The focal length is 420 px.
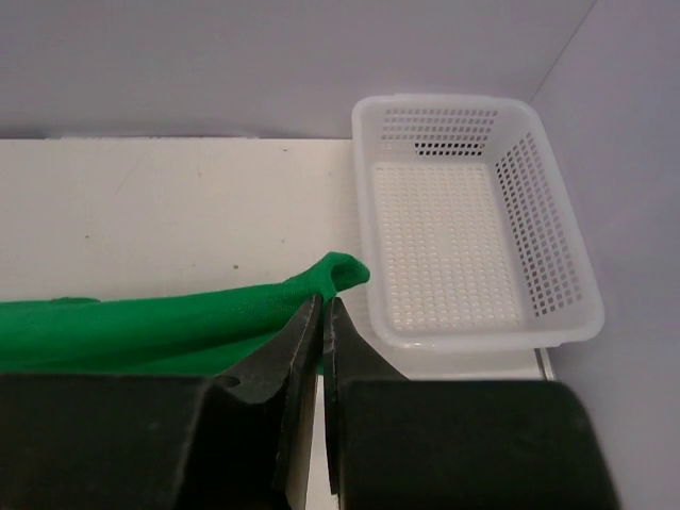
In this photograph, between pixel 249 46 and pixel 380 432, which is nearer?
pixel 380 432

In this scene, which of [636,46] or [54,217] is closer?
[636,46]

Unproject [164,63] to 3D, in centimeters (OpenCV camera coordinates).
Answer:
(-22.6, -24.7, 53.6)

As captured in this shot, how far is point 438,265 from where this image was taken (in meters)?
0.58

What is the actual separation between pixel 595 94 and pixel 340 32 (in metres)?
0.31

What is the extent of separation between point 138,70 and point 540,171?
548mm

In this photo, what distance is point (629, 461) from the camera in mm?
452

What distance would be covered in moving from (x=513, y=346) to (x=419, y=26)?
0.39 metres

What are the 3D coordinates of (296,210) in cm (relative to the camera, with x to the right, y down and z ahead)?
(-6.3, -6.5, 60.7)

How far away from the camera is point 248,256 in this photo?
1.874ft

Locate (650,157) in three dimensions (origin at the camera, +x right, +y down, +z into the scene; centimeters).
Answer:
(31.3, -9.9, 41.6)

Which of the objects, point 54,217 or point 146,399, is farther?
point 54,217

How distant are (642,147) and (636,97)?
2.10 inches

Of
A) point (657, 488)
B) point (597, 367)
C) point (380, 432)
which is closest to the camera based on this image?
point (380, 432)

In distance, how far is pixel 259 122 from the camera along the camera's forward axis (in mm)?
642

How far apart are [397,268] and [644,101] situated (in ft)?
1.08

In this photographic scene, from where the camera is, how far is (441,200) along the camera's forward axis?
0.63m

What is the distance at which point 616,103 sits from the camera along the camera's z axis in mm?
458

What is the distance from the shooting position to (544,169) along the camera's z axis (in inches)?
21.62

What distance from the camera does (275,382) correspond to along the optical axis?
7.5 centimetres

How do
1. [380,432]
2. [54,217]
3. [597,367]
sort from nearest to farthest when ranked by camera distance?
[380,432], [597,367], [54,217]

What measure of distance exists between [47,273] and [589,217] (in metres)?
0.69

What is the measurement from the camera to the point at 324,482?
6.9cm
